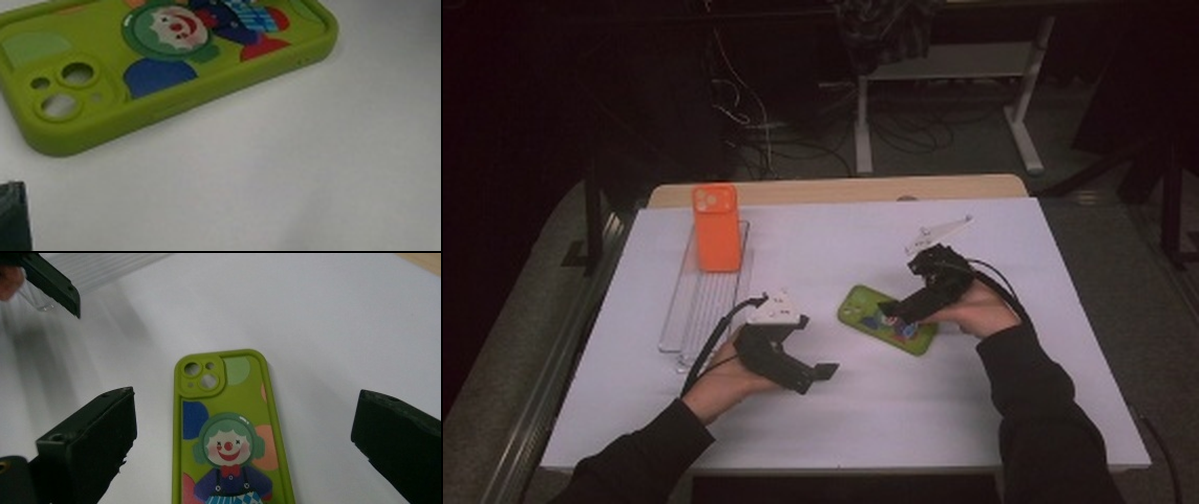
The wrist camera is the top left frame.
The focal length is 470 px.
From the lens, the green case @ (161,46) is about 20 cm away.
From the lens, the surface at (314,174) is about 18 cm away.
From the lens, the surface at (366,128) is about 20 cm away.
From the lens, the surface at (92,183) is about 17 cm away.
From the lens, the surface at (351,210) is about 17 cm away.
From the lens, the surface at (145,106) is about 18 cm away.
